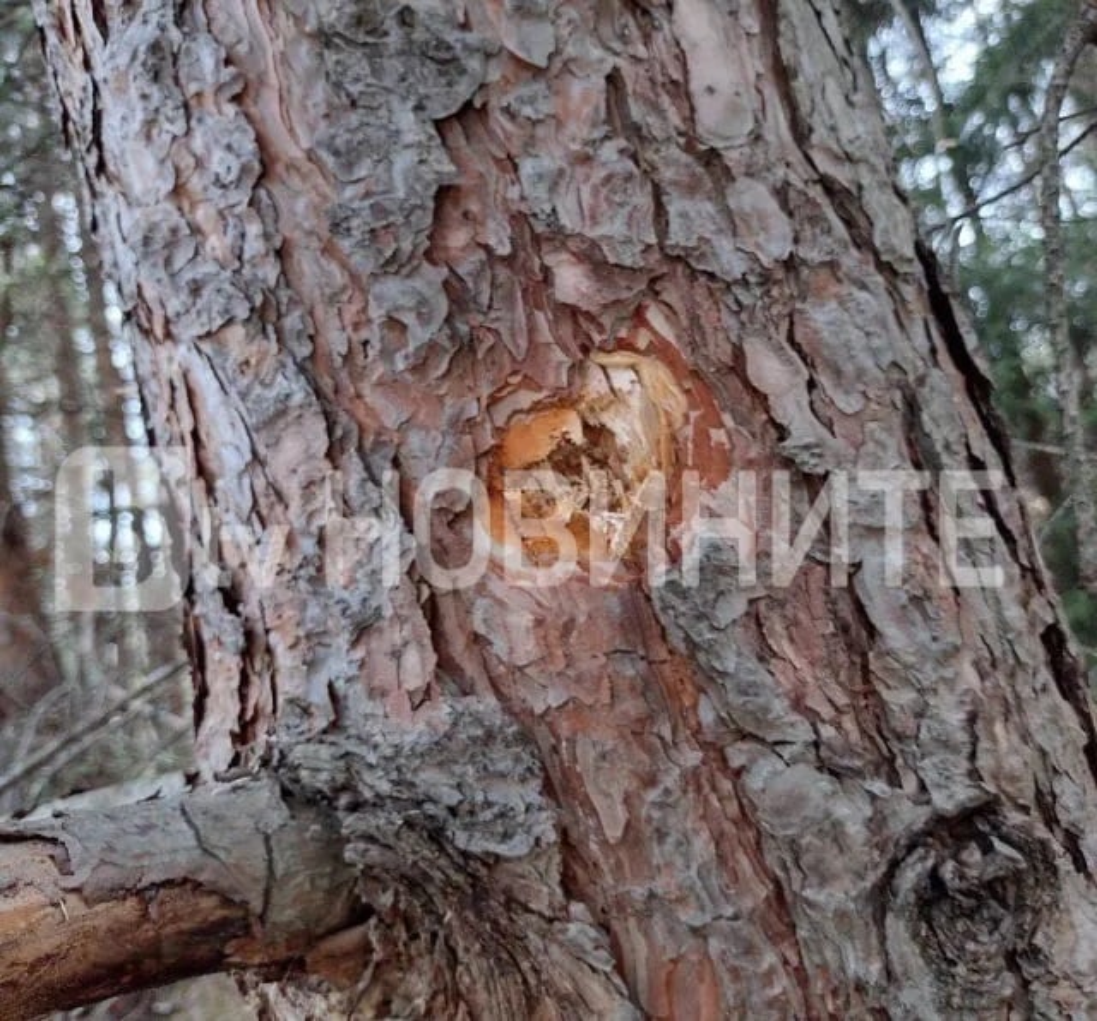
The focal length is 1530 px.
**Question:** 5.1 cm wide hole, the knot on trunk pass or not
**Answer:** No.

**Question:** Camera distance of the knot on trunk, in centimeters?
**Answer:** Approx. 69.4 cm.

